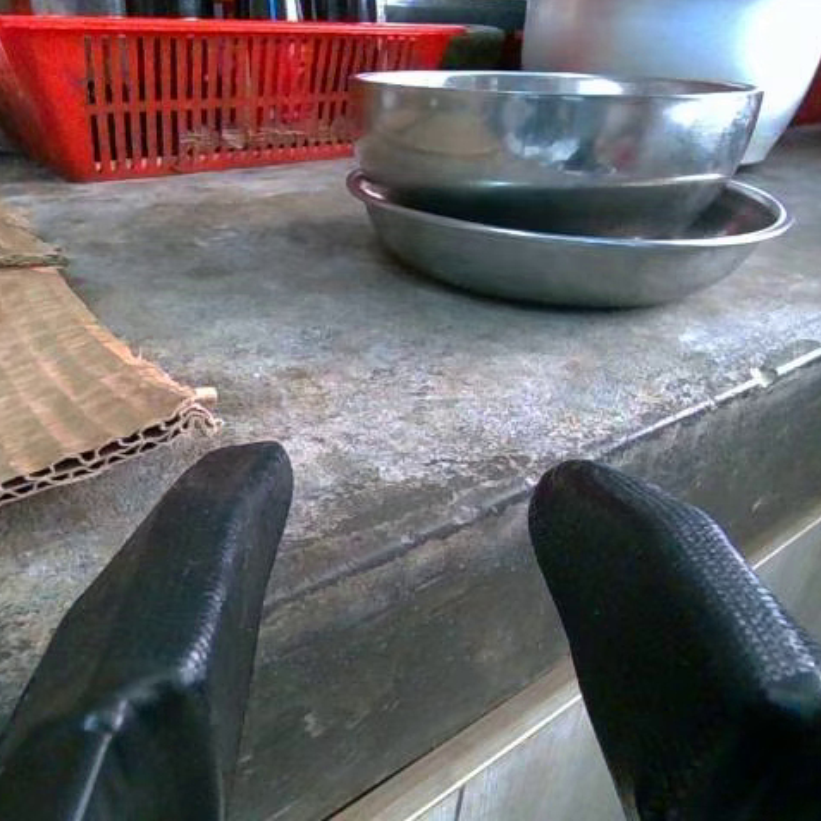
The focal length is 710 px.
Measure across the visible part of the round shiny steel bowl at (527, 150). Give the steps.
Physical size ≈ 13.2 cm
Edge pixels: (357, 141), (736, 163)
Size in the image = √((736 − 357)² + (163 − 141)²) = 380 px
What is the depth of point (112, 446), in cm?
13.1
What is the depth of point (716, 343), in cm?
22.5
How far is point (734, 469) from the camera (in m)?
0.217
